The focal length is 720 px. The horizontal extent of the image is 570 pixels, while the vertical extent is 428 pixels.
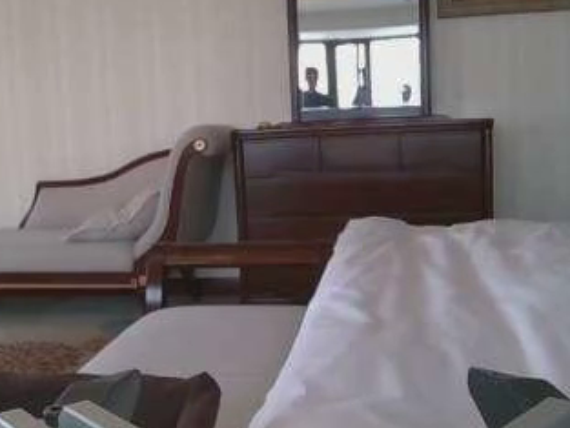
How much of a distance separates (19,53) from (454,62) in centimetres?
230.8

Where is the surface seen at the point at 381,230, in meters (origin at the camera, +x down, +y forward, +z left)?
(0.037, 1.607, -0.214)

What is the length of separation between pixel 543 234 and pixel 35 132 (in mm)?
3098

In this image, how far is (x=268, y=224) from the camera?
332.1 centimetres

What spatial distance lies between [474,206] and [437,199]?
16.1cm

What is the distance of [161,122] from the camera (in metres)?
3.831

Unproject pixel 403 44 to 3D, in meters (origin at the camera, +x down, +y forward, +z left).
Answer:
(-0.842, 3.600, -0.587)

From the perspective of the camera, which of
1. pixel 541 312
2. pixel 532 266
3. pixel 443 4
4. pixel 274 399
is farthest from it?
pixel 443 4

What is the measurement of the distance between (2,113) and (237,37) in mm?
1373

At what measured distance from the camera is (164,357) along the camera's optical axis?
1379 millimetres

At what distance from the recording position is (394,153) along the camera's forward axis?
3.219 m

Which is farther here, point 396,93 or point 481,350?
point 396,93

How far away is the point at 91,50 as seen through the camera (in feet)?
12.555

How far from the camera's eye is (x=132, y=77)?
3.819 m

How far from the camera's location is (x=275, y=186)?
3299mm

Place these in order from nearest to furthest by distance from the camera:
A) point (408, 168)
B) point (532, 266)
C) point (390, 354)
point (390, 354) < point (532, 266) < point (408, 168)

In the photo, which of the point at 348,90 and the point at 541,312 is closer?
the point at 541,312

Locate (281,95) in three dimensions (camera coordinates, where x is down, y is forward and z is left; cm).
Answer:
(-61.1, 373.4, 2.0)

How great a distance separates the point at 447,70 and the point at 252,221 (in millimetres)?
1258

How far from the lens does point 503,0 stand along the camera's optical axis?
354.3cm

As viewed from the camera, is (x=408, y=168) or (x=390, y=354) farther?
(x=408, y=168)

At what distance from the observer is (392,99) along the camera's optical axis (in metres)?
3.635

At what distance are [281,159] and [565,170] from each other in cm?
145.0
